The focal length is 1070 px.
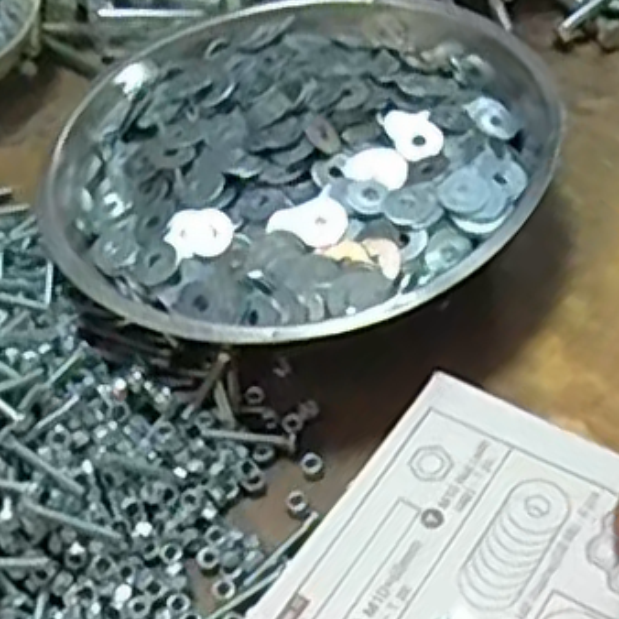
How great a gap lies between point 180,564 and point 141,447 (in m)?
0.06

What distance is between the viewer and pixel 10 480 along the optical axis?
0.44m

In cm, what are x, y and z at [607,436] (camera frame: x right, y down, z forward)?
(13.2, 5.6, 46.9)

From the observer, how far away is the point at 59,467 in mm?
455

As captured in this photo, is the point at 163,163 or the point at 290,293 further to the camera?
the point at 163,163

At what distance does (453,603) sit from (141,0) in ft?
1.57

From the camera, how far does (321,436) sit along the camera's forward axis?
485mm

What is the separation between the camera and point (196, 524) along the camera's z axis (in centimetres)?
45.6

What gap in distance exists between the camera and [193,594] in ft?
1.43

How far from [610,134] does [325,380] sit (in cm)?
23.2

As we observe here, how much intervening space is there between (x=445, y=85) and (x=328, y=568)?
0.920 feet

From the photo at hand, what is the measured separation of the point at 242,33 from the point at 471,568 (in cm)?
34.7

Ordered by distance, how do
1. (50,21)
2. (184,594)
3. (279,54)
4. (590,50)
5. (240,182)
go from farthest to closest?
1. (50,21)
2. (590,50)
3. (279,54)
4. (240,182)
5. (184,594)

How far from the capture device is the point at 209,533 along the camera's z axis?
454 mm

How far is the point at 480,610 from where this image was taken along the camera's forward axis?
15.57 inches

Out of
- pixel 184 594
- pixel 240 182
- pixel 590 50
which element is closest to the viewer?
pixel 184 594

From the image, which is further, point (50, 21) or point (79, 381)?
point (50, 21)

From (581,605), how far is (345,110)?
28.1 cm

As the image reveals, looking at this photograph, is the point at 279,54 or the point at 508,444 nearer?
the point at 508,444

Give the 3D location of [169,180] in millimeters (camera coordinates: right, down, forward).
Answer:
(-70, -64, 544)

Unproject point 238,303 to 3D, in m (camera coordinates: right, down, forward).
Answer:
(-0.033, -0.003, 0.510)

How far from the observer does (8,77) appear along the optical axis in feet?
2.39

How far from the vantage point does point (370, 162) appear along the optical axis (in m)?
0.54
